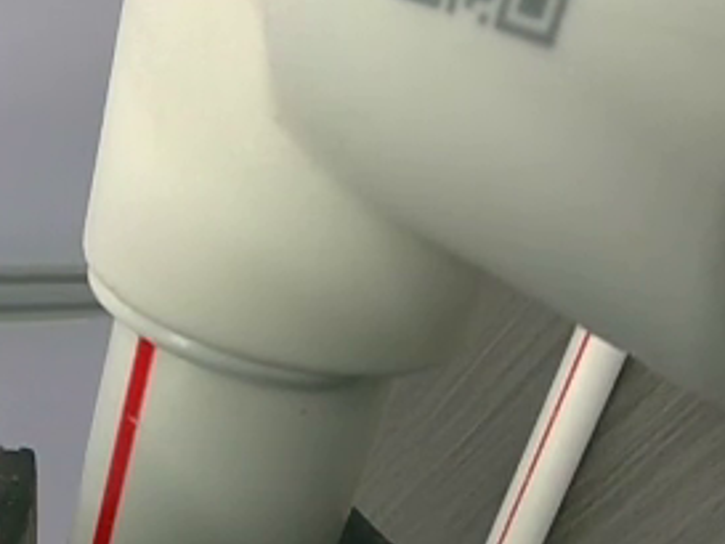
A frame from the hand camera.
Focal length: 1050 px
The estimated depth of the spot at pixel (628, 481) from the camera is 506 millimeters.
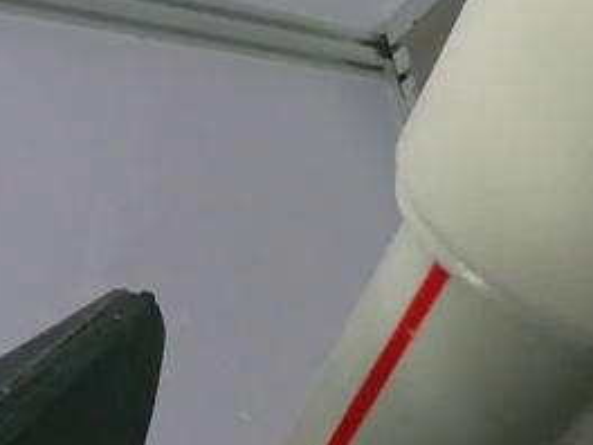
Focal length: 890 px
The estimated depth of the spot at pixel (149, 320) from the camera is 137 millimeters.
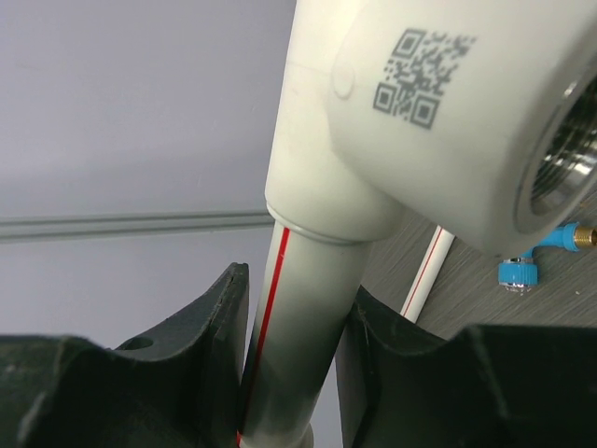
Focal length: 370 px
The estimated depth of the spot at pixel (363, 58) from the camera is 61 millimeters.
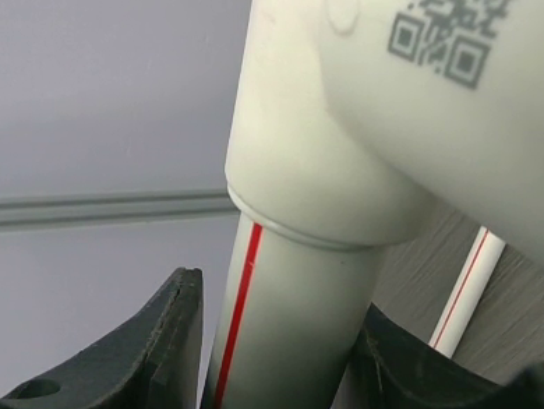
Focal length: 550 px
The estimated depth of the spot at pixel (497, 307) from the camera is 495 millimeters.
